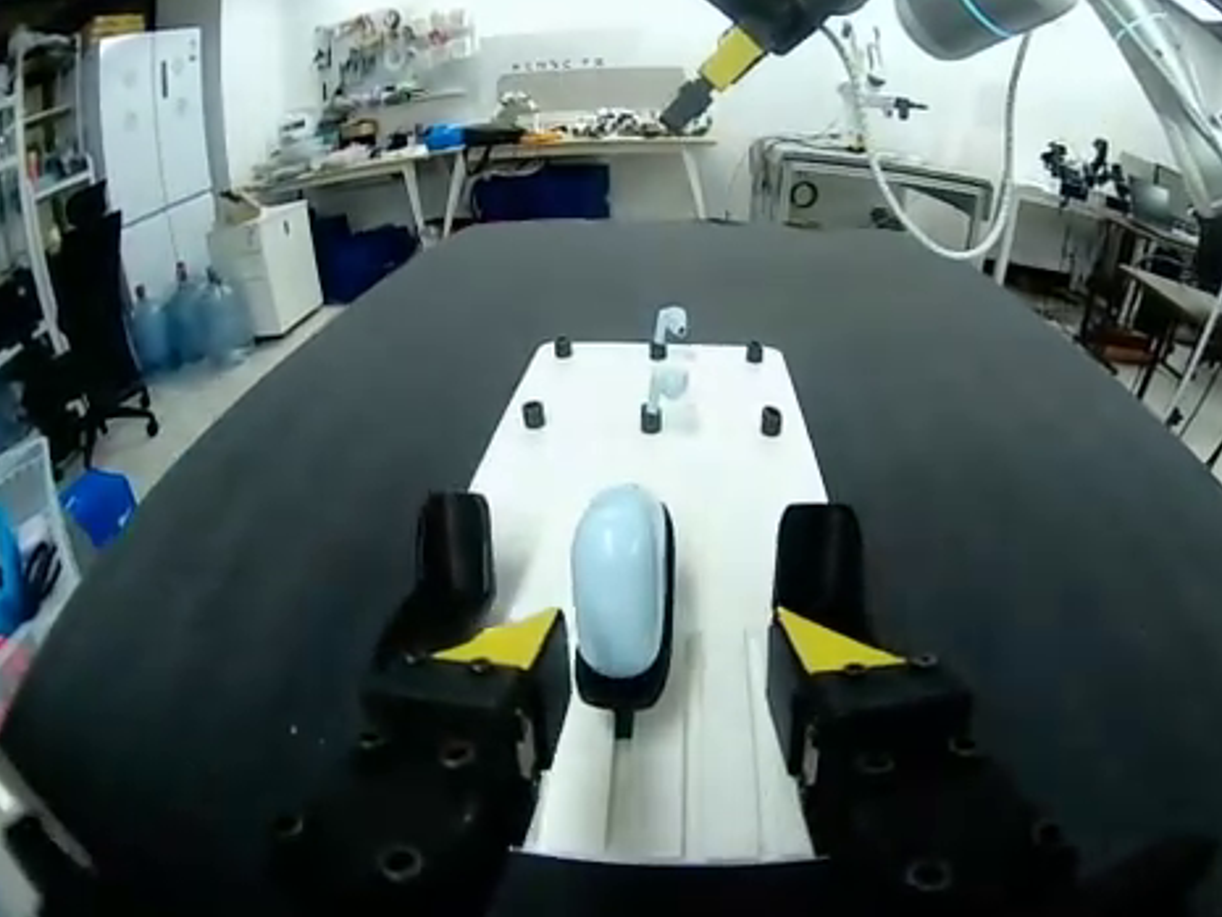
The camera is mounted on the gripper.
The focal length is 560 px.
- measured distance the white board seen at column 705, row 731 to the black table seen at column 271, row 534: 216 millimeters
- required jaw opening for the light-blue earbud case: 23 millimeters
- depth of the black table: 209 millimeters
